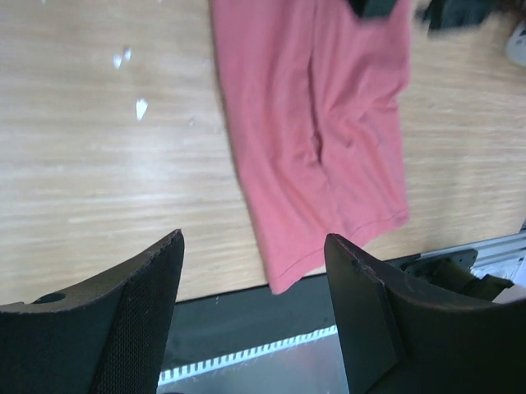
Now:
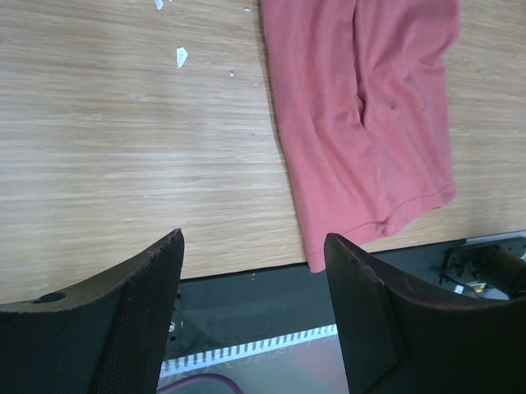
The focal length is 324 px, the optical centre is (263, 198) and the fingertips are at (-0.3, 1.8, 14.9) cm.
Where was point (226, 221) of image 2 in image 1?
[189, 253]
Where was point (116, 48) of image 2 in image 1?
[76, 104]
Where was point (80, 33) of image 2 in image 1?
[40, 92]
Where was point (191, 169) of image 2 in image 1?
[153, 210]
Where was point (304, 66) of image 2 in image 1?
[261, 114]
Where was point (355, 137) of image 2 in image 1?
[312, 174]
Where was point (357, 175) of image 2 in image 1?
[315, 207]
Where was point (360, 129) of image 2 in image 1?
[316, 167]
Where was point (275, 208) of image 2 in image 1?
[236, 239]
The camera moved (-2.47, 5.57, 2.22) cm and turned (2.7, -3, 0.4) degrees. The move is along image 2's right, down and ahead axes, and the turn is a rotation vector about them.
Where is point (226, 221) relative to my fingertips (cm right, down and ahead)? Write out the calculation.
In image 1: (189, 253)
Lens distortion: small
Without the rotation = (189, 253) rotated by (-2.7, 3, -0.4) degrees = (207, 269)
Parallax in y = 269 − 221 = 48 px
Pixels from centre = 269 − 198 = 71 px
Depth = (focal length × move down − pixels from centre × move ahead) ÷ parallax = (324 × 5.57 − 71 × 2.22) ÷ 48 = (1804.68 − 157.62) ÷ 48 = 1647.06 ÷ 48 = 34.3 cm
Right of the camera = (x − centre x) × depth ÷ focal length = (226 − 263) × 34.3 ÷ 324 = -3.9 cm
Down from the camera = (y − centre y) × depth ÷ focal length = (221 − 198) × 34.3 ÷ 324 = 2.4 cm
From the fingertips = (right, down, depth) − fingertips = (-3.9, 2.4, 34.3) − (-0.3, 1.8, 14.9) = (-3.6, 0.6, 19.4) cm
Between the fingers? no
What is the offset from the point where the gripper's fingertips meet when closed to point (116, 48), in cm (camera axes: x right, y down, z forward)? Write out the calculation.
In image 1: (76, 104)
Lens distortion: small
Without the rotation = (76, 104) rotated by (-2.7, 3, -0.4) degrees = (99, 124)
Parallax in y = 124 − 48 = 76 px
Pixels from centre = 124 − 198 = -74 px
Depth = (focal length × move down − pixels from centre × move ahead) ÷ parallax = (324 × 5.57 − (-74) × 2.22) ÷ 76 = (1804.68 − (-164.28)) ÷ 76 = 1968.96 ÷ 76 = 25.9 cm
Right of the camera ≈ -11.9 cm
Down from the camera ≈ -12.2 cm
From the fingertips = (right, down, depth) − fingertips = (-11.9, -12.2, 25.9) − (-0.3, 1.8, 14.9) = (-11.6, -14.0, 11.0) cm
Between the fingers? no
